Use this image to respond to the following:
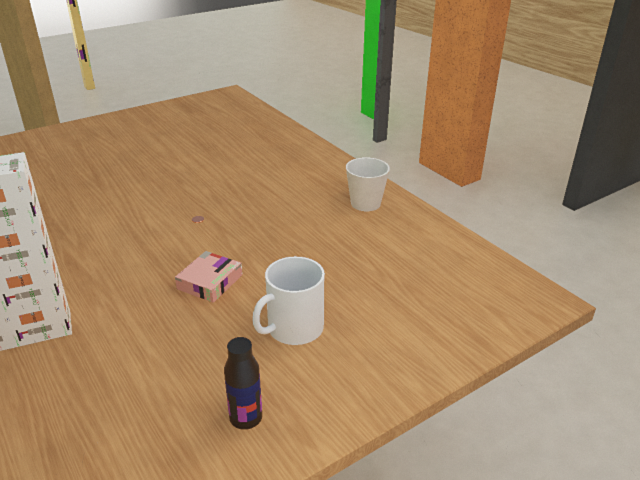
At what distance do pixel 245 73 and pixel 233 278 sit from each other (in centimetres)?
317.8

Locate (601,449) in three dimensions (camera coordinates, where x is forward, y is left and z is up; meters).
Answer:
(1.619, -0.733, -0.545)

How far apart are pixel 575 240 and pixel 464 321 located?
163.7 centimetres

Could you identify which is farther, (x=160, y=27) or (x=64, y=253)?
(x=160, y=27)

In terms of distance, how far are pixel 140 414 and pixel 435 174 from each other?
7.386 feet

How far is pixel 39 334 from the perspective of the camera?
36.82 inches

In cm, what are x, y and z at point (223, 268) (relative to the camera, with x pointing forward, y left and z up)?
(105.3, 16.3, -4.8)

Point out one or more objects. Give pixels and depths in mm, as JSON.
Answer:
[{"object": "bottle", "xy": [242, 384], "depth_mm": 762}, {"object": "mug", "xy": [293, 308], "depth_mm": 900}]

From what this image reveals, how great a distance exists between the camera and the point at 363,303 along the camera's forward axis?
3.352 feet

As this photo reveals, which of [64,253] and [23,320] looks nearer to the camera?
[23,320]

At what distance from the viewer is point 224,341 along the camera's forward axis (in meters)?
0.946

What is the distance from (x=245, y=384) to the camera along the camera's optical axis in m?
0.764

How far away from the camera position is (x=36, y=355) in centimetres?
91.9

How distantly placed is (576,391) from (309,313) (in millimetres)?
1195

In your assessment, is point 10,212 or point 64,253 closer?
point 10,212

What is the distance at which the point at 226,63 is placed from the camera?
4.169 meters

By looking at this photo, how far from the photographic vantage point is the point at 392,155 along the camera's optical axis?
303.5 cm

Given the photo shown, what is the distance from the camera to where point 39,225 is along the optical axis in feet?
2.771
